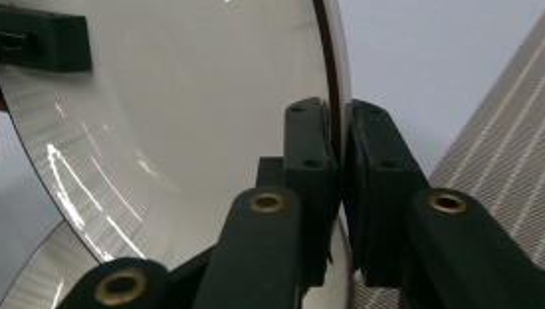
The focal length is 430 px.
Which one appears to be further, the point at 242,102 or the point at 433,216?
the point at 242,102

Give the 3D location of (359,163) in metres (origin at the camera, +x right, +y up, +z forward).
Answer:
(0.017, -0.002, 0.083)

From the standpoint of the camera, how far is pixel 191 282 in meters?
0.07

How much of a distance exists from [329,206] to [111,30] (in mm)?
140

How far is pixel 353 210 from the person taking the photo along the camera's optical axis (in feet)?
0.28

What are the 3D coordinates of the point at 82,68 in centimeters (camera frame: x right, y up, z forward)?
(-8.1, 3.7, 18.6)

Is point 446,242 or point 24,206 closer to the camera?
point 446,242

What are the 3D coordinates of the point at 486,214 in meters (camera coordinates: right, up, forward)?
(0.033, -0.009, 0.065)

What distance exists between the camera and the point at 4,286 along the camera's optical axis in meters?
0.29

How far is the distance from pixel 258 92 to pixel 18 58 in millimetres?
112

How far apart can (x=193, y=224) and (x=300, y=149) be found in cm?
10.1

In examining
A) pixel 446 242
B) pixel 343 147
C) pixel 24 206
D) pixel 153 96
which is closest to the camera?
pixel 446 242

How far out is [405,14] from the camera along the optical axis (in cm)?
34.3

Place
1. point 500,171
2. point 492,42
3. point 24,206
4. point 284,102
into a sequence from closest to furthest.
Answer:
point 284,102 → point 500,171 → point 492,42 → point 24,206

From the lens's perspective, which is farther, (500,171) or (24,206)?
(24,206)

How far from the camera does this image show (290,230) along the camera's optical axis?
6.4 centimetres

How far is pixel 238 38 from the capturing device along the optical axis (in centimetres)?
13.8

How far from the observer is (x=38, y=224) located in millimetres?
321

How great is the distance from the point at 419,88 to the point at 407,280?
0.23 metres

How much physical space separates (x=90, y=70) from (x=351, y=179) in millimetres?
145

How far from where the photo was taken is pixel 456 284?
0.05 metres

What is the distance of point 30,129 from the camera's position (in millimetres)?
193
